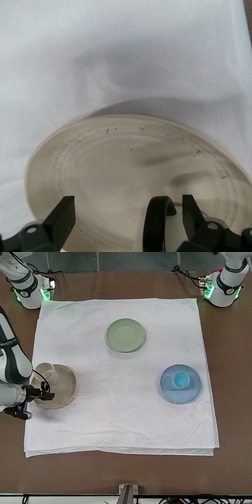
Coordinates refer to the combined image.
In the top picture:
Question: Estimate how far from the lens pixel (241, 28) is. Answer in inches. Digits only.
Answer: 5.2

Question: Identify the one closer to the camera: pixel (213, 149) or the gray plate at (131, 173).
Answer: pixel (213, 149)

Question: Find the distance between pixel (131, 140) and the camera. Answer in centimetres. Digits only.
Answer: 18.8

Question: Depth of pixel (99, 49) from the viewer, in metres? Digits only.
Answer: 0.163

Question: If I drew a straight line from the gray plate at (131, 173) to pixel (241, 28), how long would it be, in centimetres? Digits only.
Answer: 15.6

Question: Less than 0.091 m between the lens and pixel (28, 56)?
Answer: No

